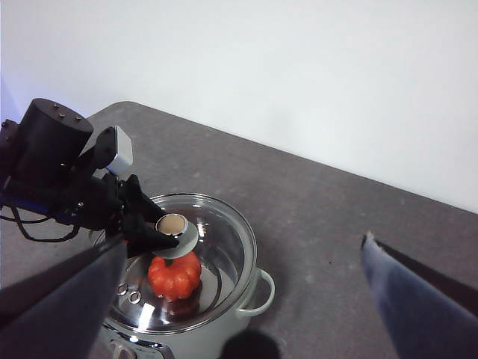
[INFO] the orange pumpkin separation from fingertips (mm): 394
[INFO] the pot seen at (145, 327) separation from fingertips (mm): 336
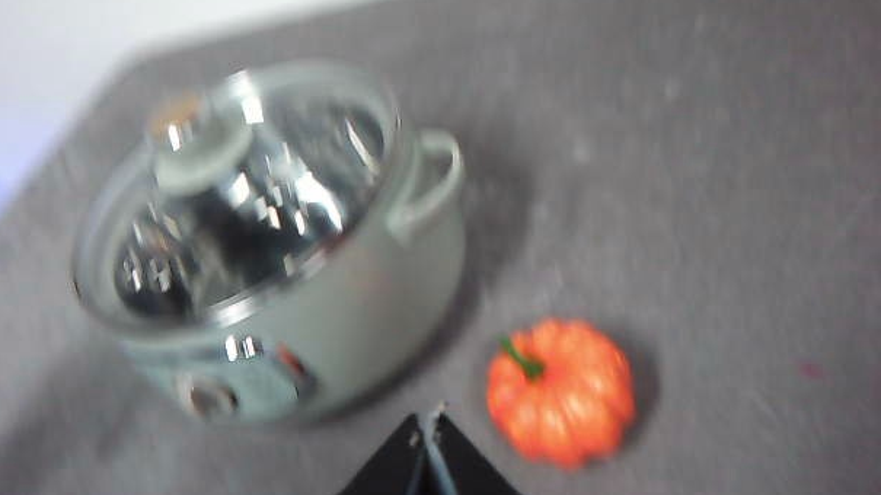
[INFO] the orange pumpkin separation from fingertips (mm): 225
[INFO] the curved green stem separation from fingertips (mm): 229
